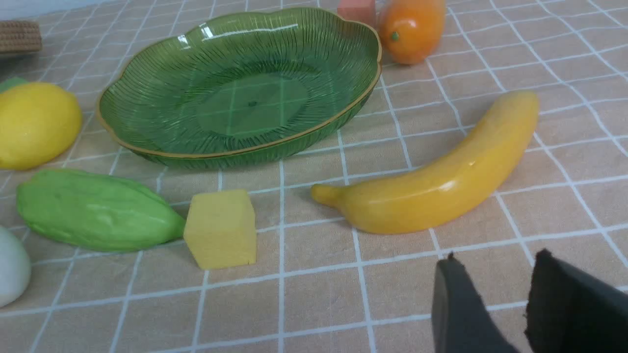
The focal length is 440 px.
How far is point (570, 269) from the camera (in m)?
0.10
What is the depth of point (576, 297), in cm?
8.9
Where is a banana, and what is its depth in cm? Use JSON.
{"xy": [441, 186], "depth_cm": 26.3}
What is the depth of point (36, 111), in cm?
36.7
